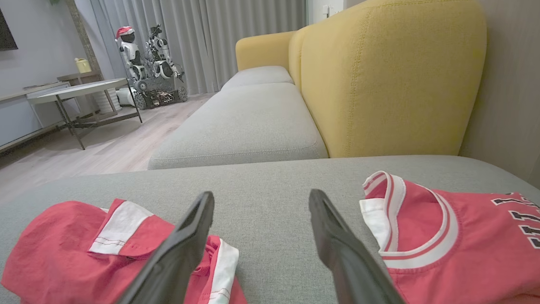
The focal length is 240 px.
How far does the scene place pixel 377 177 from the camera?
12.12 inches

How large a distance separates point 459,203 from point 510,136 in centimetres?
36.0

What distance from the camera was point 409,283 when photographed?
21.1 centimetres

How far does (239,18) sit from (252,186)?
3.647m

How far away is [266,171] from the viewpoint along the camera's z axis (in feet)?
1.534

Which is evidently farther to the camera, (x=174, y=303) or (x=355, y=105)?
(x=355, y=105)

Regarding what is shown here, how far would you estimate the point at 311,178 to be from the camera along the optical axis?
1.403 feet

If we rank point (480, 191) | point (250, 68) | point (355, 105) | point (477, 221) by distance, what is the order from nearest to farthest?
point (477, 221), point (480, 191), point (355, 105), point (250, 68)

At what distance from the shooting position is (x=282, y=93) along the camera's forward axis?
1.274 metres

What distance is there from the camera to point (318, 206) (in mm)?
96

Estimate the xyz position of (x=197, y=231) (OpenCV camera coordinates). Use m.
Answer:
(-0.027, 0.029, 0.083)

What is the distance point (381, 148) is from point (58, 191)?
759 mm

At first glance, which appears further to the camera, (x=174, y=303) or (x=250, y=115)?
(x=250, y=115)

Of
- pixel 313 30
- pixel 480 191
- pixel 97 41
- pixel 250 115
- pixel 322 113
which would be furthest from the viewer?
pixel 97 41

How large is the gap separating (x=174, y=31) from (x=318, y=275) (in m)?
4.048

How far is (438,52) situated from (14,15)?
356.1 cm

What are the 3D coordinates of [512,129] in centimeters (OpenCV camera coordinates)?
(49.3, -4.6, 49.1)

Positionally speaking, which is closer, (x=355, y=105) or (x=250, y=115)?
(x=355, y=105)

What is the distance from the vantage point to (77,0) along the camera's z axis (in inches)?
119.85

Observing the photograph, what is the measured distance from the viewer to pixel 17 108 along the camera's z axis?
74.70 inches

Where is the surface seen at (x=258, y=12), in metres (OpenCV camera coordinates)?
(-0.158, -1.908, 3.462)

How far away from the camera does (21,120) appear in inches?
75.77

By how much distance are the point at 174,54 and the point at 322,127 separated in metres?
3.548
